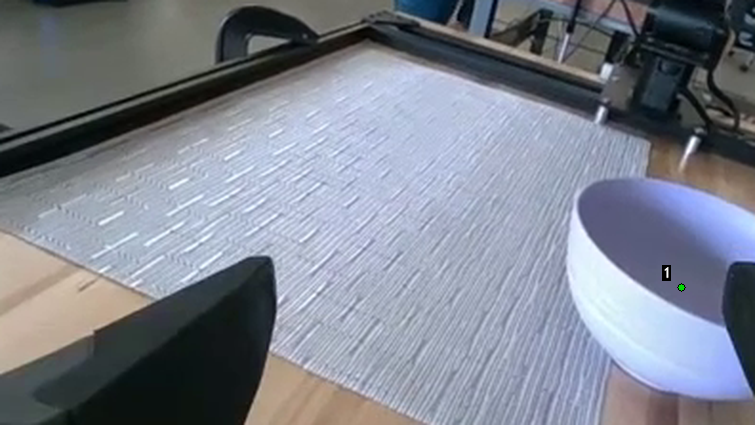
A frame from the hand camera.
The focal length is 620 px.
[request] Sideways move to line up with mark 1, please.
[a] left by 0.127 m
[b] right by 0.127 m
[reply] b
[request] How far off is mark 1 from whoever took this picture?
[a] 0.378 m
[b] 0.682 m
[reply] a
